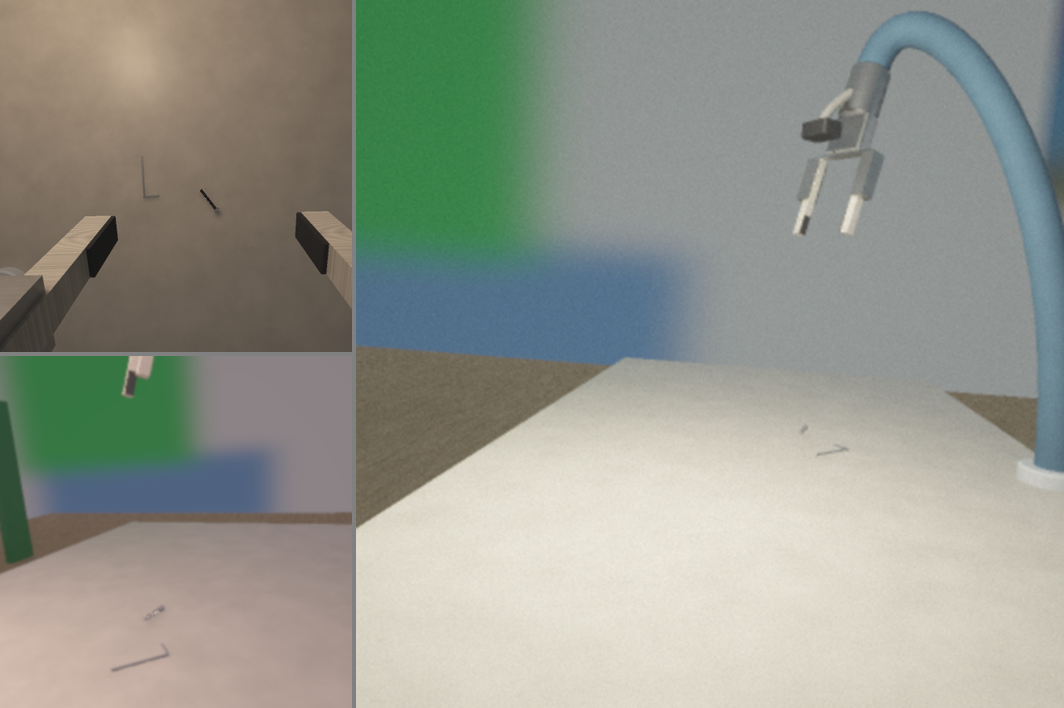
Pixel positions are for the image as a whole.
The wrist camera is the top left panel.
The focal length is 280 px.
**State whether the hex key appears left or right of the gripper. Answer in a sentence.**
From the hand's current position, the hex key is to the left.

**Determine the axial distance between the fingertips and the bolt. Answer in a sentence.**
Along the tool axis, the bolt sits beyond the tool tip by 289mm.

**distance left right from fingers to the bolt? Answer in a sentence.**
The lateral shift required before the jaws line up with the bolt is 10mm to the right.

